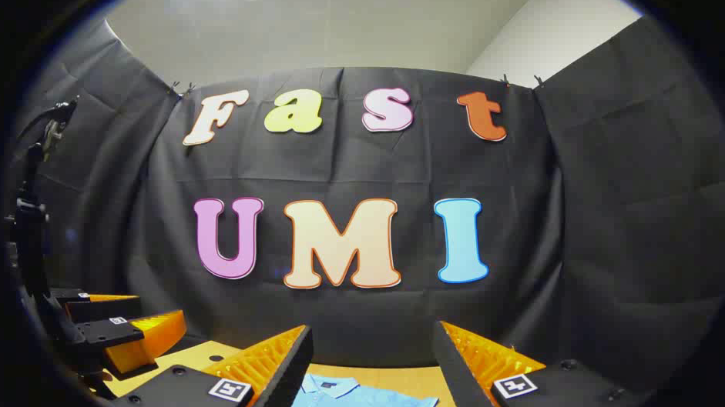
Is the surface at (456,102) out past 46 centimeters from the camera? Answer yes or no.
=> Yes.
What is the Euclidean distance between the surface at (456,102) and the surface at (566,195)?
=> 67.9 centimeters.
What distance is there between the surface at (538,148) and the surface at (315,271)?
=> 108.6 centimeters.
